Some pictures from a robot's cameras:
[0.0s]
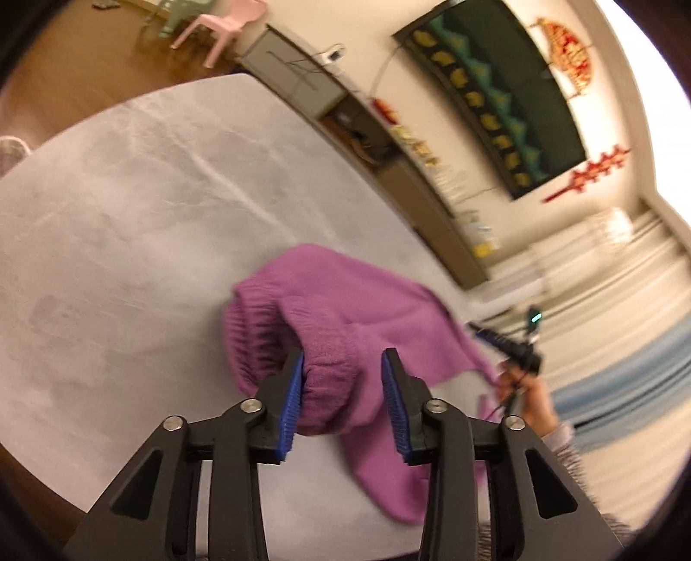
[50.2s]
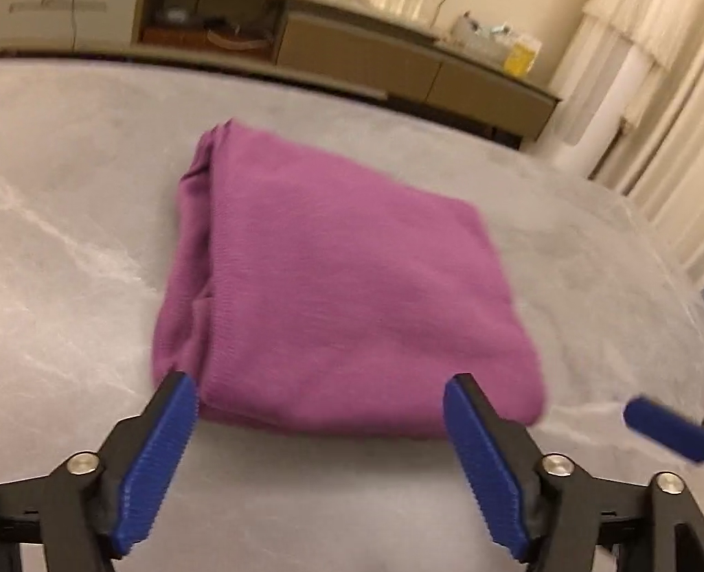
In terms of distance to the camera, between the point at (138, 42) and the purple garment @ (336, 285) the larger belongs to the point at (138, 42).
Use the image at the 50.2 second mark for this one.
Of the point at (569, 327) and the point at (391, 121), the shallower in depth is the point at (569, 327).
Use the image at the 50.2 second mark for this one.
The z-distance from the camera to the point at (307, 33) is 127.8 centimetres.
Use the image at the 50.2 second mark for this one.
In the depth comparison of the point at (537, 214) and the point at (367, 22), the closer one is the point at (537, 214).
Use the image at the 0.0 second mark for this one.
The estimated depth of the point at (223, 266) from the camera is 23.8 centimetres.
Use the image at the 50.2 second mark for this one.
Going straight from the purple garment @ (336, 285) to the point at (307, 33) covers 139.9 centimetres.
